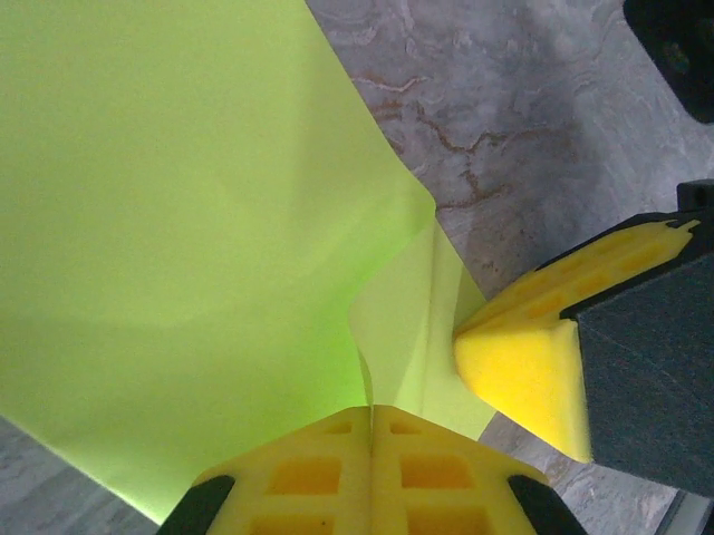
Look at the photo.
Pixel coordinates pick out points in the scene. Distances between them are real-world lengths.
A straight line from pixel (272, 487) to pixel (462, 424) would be 8.2 centimetres long.
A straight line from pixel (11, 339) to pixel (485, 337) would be 9.9 centimetres long.
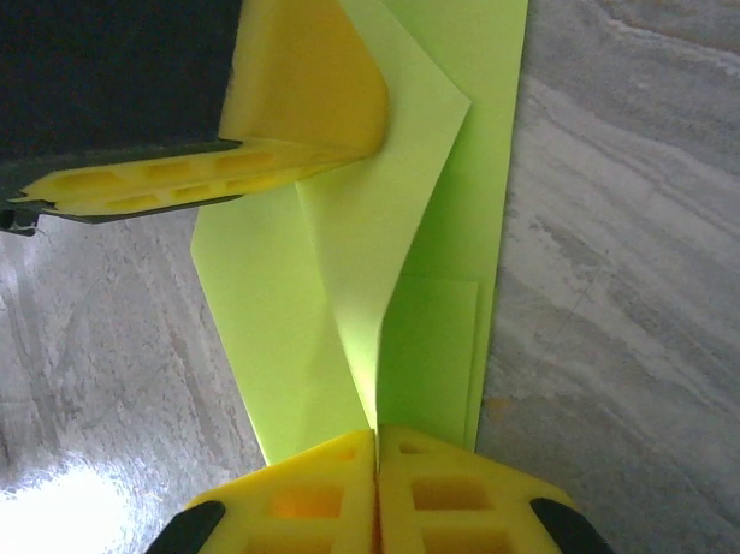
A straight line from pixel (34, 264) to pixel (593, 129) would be 23.9 centimetres long.
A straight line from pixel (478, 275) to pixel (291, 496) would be 5.2 centimetres long.
